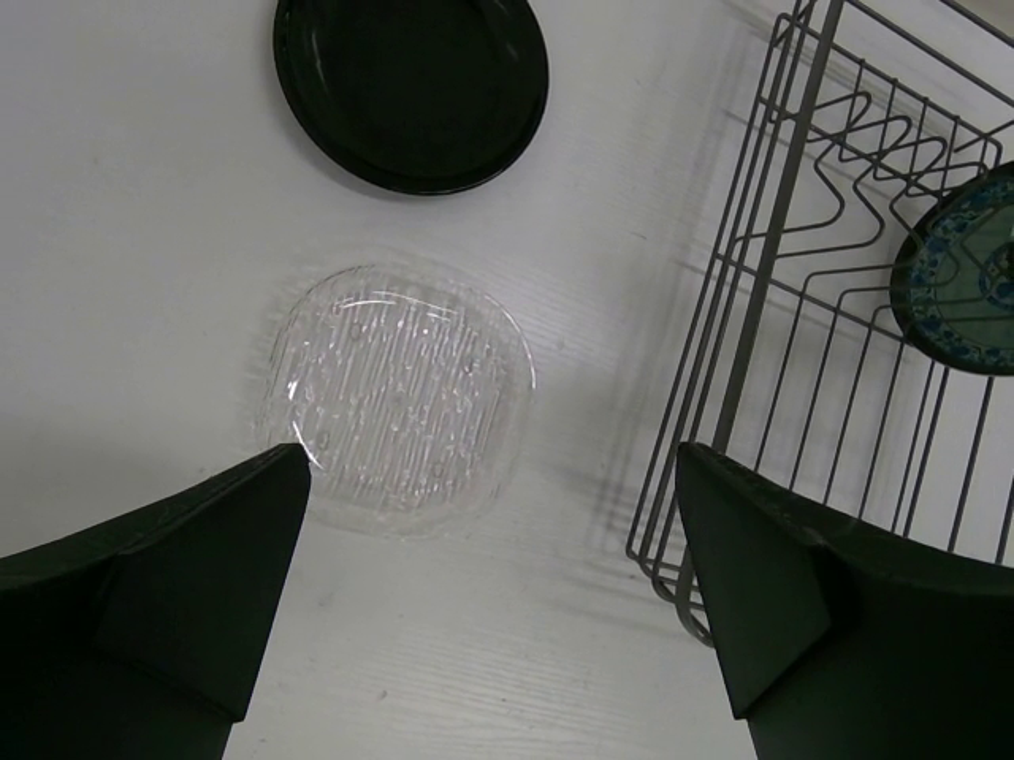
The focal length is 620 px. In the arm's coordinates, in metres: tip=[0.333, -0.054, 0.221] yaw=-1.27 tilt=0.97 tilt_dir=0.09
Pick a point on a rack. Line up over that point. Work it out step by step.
Rack: at (800, 379)
Spot straight below the gripper: (393, 436)
Gap right in the image ≈ 0.273 m
Gap up in the image ≈ 0.035 m
Image right, in the arm's axes = (cos(yaw), sin(yaw)) = (cos(-1.27), sin(-1.27)) = (0.296, -0.955)
Image up, in the arm's axes = (-sin(yaw), cos(yaw)) = (0.955, 0.296)
Move = gap right × image right + gap up × image up = 0.273 × (0.296, -0.955) + 0.035 × (0.955, 0.296) = (0.114, -0.250) m
Goal = tip + move = (0.333, -0.054) + (0.114, -0.250) = (0.447, -0.304) m
Distance to move = √(0.114² + (-0.250)²) = 0.275 m
Lined up already (within 0.02 m)? 0.275 ≥ 0.02, so no
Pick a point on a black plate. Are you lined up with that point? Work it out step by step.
Black plate: at (423, 94)
Spot straight below the gripper: (393, 436)
Gap right in the image ≈ 0.014 m
Gap up in the image ≈ 0.190 m
Image right, in the arm's axes = (cos(yaw), sin(yaw)) = (cos(-1.27), sin(-1.27)) = (0.296, -0.955)
Image up, in the arm's axes = (-sin(yaw), cos(yaw)) = (0.955, 0.296)
Move = gap right × image right + gap up × image up = 0.014 × (0.296, -0.955) + 0.190 × (0.955, 0.296) = (0.186, 0.043) m
Goal = tip + move = (0.333, -0.054) + (0.186, 0.043) = (0.519, -0.011) m
Distance to move = √(0.186² + 0.043²) = 0.191 m
Lined up (within 0.02 m)? 0.191 ≥ 0.02, so no
